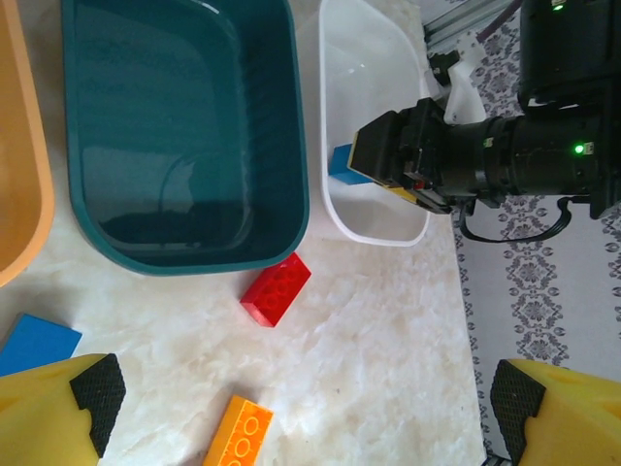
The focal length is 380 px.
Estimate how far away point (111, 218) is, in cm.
26.3
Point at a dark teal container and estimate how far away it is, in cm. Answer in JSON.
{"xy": [291, 194], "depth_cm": 30.6}
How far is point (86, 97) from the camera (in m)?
0.26
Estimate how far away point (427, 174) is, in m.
0.28
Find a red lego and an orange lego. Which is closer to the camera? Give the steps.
Red lego: pixel (277, 288), depth ≈ 32.7 cm
Orange lego: pixel (238, 437), depth ≈ 29.0 cm
Compare the depths: 29.0 < 32.7
Closer to the camera: orange lego
